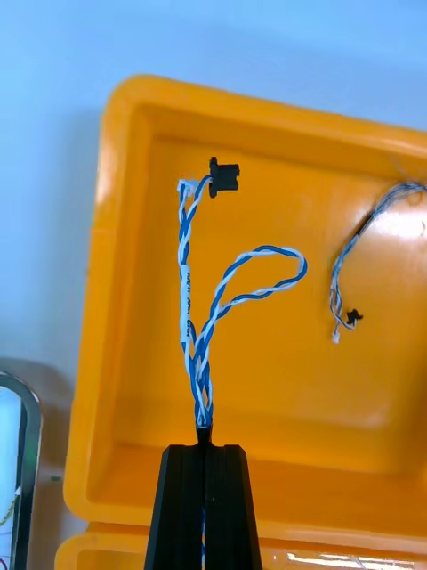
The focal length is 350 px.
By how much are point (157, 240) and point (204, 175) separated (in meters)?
0.063

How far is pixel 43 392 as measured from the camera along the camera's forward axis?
30.3 cm

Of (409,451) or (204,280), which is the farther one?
(409,451)

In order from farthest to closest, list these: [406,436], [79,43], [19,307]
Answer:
1. [406,436]
2. [19,307]
3. [79,43]

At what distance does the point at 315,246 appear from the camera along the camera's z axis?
285 millimetres

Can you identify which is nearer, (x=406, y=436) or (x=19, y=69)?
(x=19, y=69)

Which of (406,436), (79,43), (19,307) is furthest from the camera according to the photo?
(406,436)

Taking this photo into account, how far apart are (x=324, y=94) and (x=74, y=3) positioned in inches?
7.68

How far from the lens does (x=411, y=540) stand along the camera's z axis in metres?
0.271

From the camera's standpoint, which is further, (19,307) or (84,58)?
(19,307)

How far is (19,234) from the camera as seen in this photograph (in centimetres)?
27.7

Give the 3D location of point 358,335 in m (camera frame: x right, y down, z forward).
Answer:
(0.132, 0.044, 0.303)

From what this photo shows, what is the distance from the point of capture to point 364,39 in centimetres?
26.1

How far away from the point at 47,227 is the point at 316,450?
30.7 centimetres

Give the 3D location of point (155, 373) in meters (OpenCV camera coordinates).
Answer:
(-0.043, 0.076, 0.302)

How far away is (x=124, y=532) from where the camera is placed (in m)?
0.259

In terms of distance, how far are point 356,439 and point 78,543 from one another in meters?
0.249

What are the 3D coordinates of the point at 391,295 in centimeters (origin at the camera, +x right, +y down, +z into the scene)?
(15.8, 0.9, 29.6)

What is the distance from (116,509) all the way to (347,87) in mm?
361

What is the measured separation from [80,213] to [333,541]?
32.3cm

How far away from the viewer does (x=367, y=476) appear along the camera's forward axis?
32.9cm

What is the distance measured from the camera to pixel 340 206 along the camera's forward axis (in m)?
0.280

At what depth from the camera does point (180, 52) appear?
257mm
